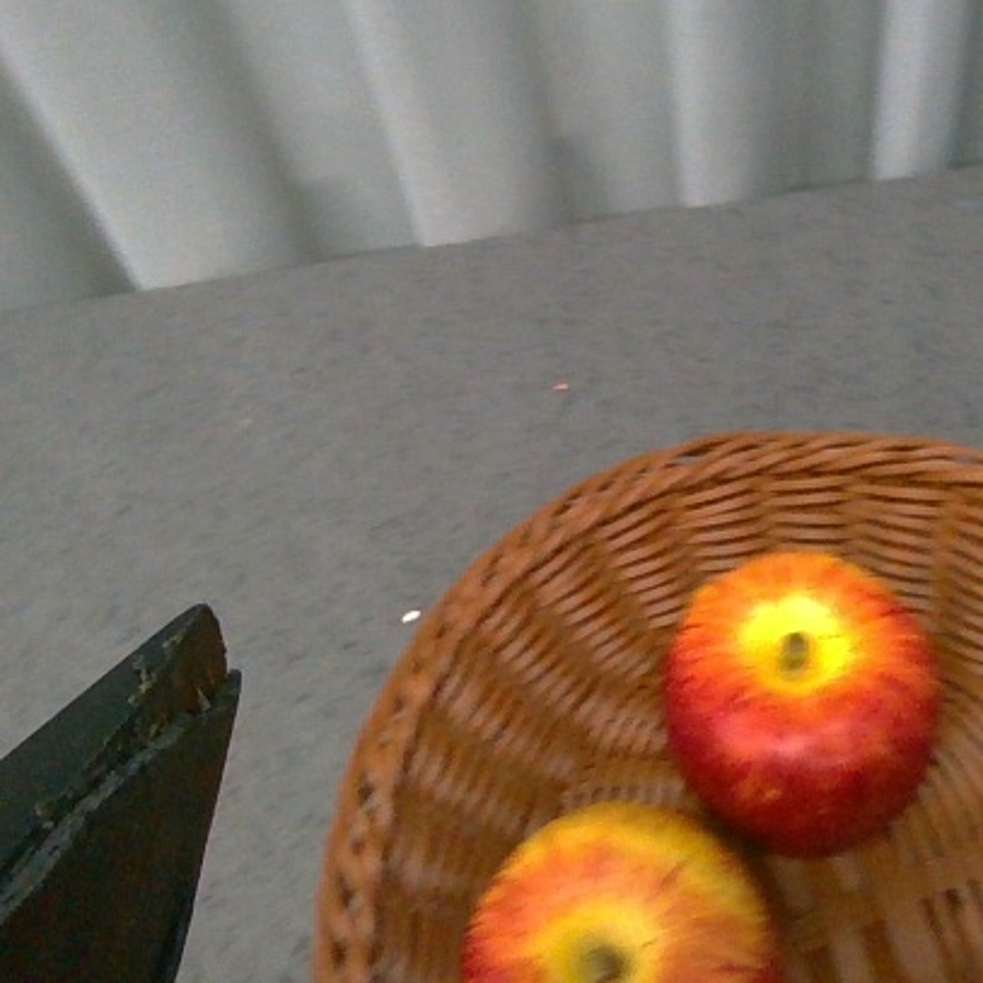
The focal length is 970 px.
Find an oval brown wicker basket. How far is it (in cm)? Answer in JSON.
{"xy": [518, 706], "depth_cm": 28.1}
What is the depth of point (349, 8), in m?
0.420
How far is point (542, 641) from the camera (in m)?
0.286
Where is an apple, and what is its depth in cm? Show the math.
Position in the image: (803, 675)
Opposite edges: (737, 828), (866, 571)
Apparent size = √((866 - 737)² + (828 - 571)²) = 288 px
True size ≈ 7.0 cm
Distance = focal length × true size / apparent size = 970 × 7.0 / 288 = 23.6 cm
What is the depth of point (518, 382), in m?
0.428
